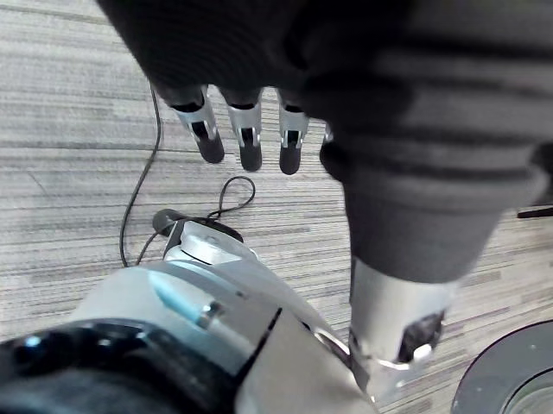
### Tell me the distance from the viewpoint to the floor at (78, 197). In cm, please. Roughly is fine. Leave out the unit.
51

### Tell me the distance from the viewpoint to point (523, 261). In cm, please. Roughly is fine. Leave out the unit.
88

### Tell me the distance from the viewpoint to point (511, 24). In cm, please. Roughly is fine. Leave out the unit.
4

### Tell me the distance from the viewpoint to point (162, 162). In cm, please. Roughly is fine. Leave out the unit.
56

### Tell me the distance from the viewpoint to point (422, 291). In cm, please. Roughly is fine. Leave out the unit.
7

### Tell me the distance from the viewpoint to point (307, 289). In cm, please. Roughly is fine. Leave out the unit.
63

